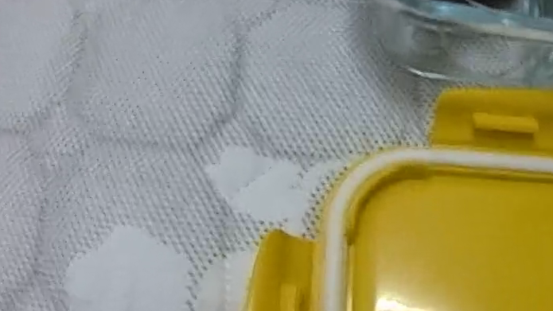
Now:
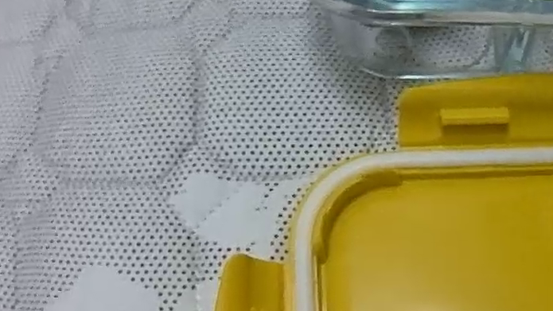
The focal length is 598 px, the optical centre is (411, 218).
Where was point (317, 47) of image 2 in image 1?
[358, 37]
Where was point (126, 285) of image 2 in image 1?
[156, 248]
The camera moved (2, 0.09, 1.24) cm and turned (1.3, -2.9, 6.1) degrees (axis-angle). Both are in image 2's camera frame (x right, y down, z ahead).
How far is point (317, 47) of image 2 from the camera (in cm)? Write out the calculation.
Same point in image 1: (358, 37)
Lens distortion: too large to triangulate
Estimated depth: about 22.7 cm
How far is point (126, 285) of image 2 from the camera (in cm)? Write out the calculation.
Same point in image 1: (156, 248)
Lens distortion: too large to triangulate
Estimated depth: about 18.5 cm
